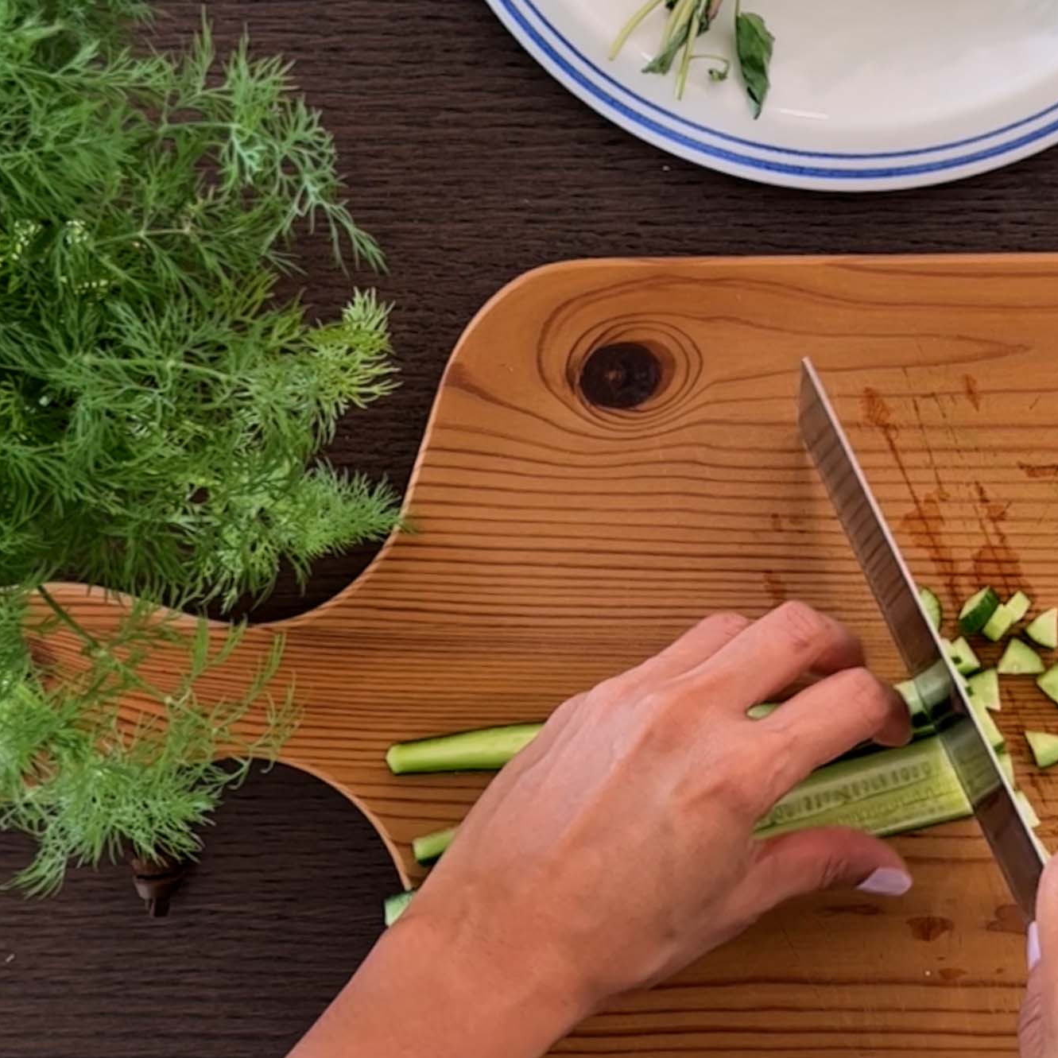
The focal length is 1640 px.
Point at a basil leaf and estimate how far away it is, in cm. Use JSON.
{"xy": [753, 57], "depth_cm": 52.0}
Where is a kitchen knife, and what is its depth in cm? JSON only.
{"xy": [920, 637], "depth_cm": 48.3}
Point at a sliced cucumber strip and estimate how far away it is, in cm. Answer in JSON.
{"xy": [873, 795], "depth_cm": 51.6}
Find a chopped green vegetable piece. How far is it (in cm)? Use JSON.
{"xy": [460, 751], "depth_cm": 50.7}
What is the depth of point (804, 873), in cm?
48.3
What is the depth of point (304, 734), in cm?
51.4
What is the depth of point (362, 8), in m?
0.540
